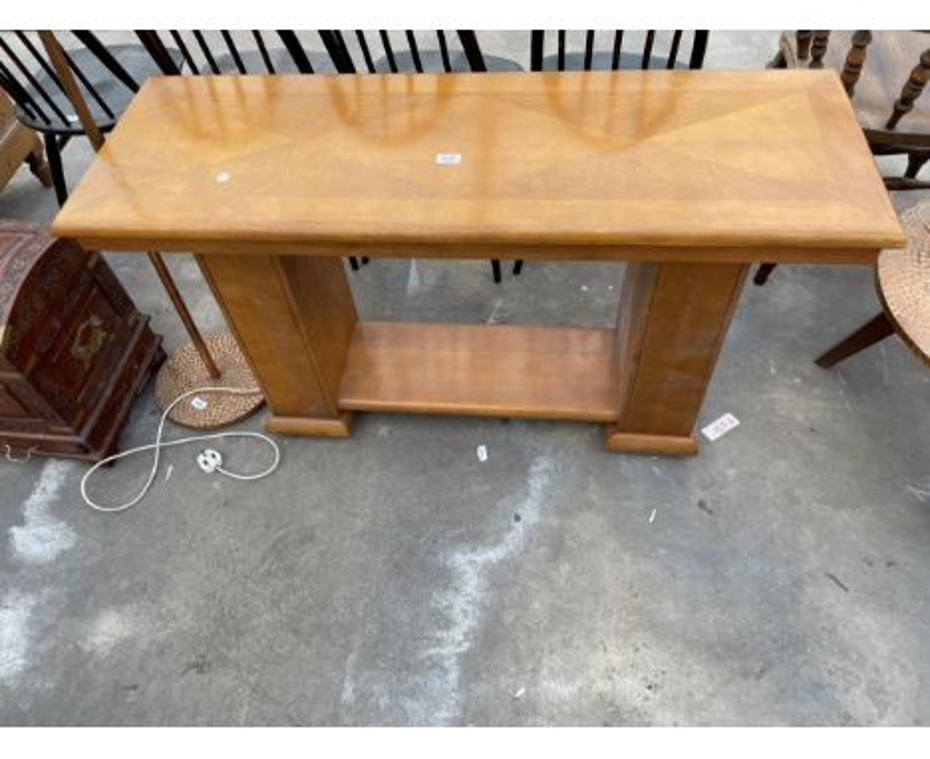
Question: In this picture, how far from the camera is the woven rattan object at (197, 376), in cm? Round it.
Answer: 200

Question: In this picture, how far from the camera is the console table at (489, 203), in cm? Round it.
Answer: 129

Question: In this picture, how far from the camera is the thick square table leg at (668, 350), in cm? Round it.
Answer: 155

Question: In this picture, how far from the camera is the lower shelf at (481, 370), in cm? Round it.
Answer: 188

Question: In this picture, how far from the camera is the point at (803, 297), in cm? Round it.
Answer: 212

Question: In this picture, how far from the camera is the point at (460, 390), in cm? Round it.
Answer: 185

